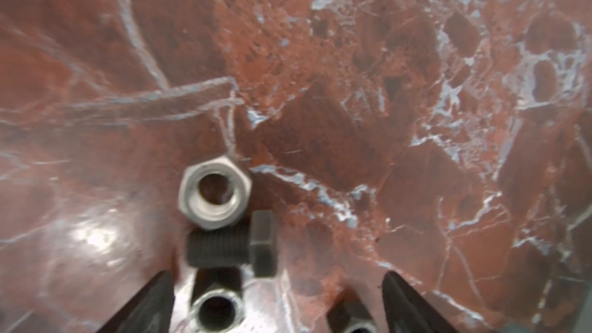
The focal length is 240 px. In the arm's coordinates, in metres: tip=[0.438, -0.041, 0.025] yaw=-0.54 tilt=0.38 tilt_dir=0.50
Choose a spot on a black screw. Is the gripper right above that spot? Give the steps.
Black screw: at (231, 250)
Spot straight below the gripper: (271, 265)
Error right in the picture: about -0.018 m
Error up in the picture: about 0.015 m
Picture right, in the arm's axes = (cos(yaw), sin(yaw)) = (cos(-0.54), sin(-0.54)) = (0.858, -0.514)
Picture up, in the arm's axes = (-sin(yaw), cos(yaw)) = (0.514, 0.858)
Move = error right * picture right + error up * picture up = -0.018 * (0.858, -0.514) + 0.015 * (0.514, 0.858) = (-0.008, 0.022) m
New position = tip + move = (0.438, -0.041) + (-0.008, 0.022) = (0.430, -0.019) m
Distance to move = sqrt((-0.008)^2 + 0.022^2) = 0.023 m
Lined up (within 0.02 m)? 0.023 >= 0.02, so no
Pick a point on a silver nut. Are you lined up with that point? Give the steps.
Silver nut: at (214, 191)
Spot straight below the gripper: (271, 265)
Error right in the picture: about -0.024 m
Error up in the picture: about 0.034 m
Picture right, in the arm's axes = (cos(yaw), sin(yaw)) = (cos(-0.54), sin(-0.54)) = (0.858, -0.514)
Picture up, in the arm's axes = (-sin(yaw), cos(yaw)) = (0.514, 0.858)
Move = error right * picture right + error up * picture up = -0.024 * (0.858, -0.514) + 0.034 * (0.514, 0.858) = (-0.003, 0.042) m
New position = tip + move = (0.438, -0.041) + (-0.003, 0.042) = (0.435, 0.001) m
Distance to move = sqrt((-0.003)^2 + 0.042^2) = 0.042 m
Lined up (within 0.02 m)? 0.042 >= 0.02, so no
